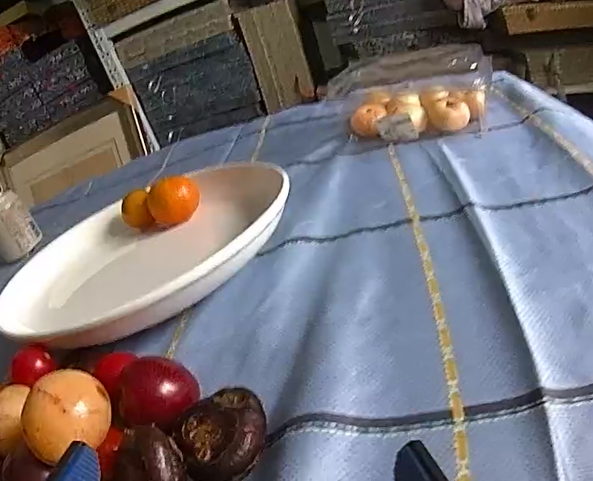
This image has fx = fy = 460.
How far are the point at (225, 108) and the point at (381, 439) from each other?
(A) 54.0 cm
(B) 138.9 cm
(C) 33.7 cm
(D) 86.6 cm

B

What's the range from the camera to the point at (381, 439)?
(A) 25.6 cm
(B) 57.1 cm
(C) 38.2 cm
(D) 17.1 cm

D

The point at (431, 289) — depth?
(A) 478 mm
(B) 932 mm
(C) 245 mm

C

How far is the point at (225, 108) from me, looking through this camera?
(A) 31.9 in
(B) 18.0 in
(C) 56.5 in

C

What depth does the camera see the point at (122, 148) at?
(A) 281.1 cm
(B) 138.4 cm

B

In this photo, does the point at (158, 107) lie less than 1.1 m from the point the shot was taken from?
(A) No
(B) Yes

A

